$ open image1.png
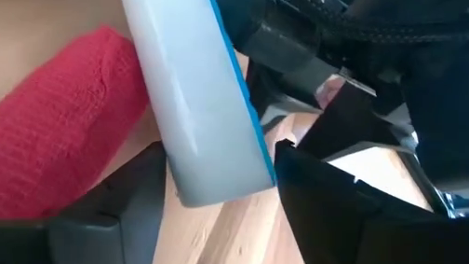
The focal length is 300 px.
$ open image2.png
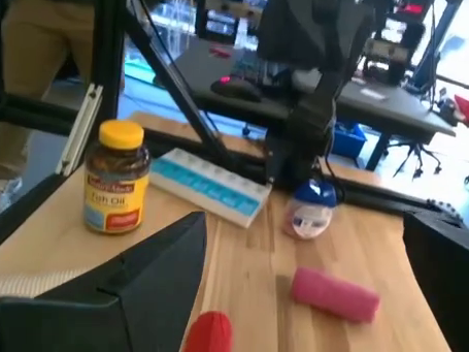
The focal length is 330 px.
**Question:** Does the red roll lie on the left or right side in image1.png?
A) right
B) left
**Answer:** B

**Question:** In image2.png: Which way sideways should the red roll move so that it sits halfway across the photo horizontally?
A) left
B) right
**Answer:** A

